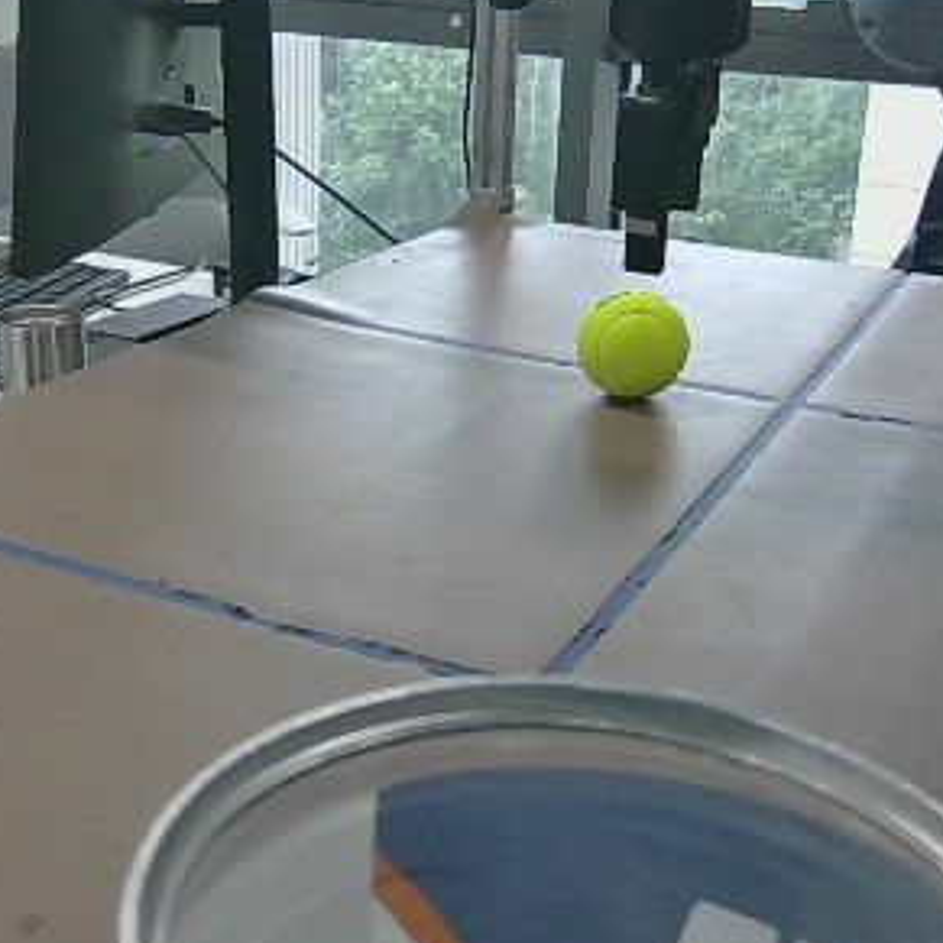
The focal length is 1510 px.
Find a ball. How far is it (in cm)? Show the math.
Position in the image: (636, 338)
Edge pixels: (595, 305), (671, 381)
Apparent size = sqrt((671 - 595)^2 + (381 - 305)^2) = 107 px
Physical size ≈ 6.4 cm
Distance = focal length * physical size / apparent size = 1510 * 6.4 / 107 = 90.3 cm
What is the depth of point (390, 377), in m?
0.945
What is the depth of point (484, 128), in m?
1.343
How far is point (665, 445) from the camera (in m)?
0.844
